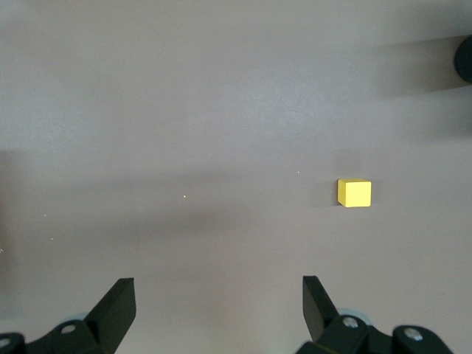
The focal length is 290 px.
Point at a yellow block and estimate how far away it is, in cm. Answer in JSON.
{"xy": [352, 189], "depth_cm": 55.5}
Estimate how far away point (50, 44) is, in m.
0.569
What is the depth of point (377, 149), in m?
0.590
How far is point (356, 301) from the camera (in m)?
0.639
